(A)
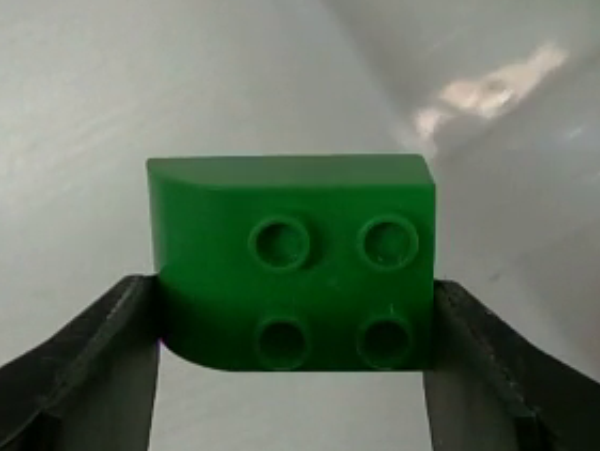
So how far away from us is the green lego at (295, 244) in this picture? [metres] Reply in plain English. I'd estimate 0.129 m.
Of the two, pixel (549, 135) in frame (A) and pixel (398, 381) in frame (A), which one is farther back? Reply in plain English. The farther one is pixel (398, 381) in frame (A).
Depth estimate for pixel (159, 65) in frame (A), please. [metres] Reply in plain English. The depth is 0.249 m.
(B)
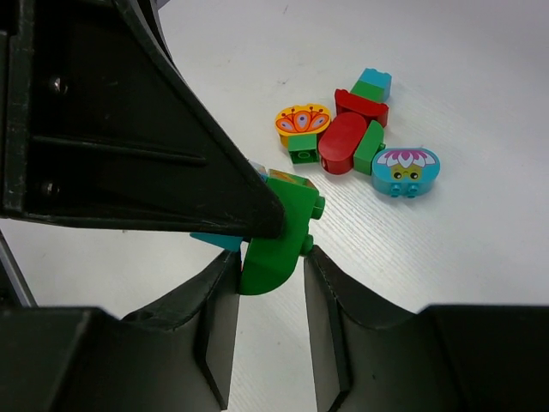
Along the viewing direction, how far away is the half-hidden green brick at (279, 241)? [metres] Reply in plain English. Its depth is about 0.125 m.
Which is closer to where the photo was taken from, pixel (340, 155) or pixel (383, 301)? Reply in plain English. Pixel (383, 301) is closer.
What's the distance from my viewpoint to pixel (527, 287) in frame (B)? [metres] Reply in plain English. 0.292 m or so.
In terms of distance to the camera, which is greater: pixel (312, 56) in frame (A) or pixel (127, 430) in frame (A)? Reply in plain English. Pixel (312, 56) in frame (A) is further away.
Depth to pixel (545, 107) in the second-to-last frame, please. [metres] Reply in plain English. Looks like 0.240 m.
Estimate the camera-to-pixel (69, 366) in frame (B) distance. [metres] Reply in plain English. That's 0.031 m.
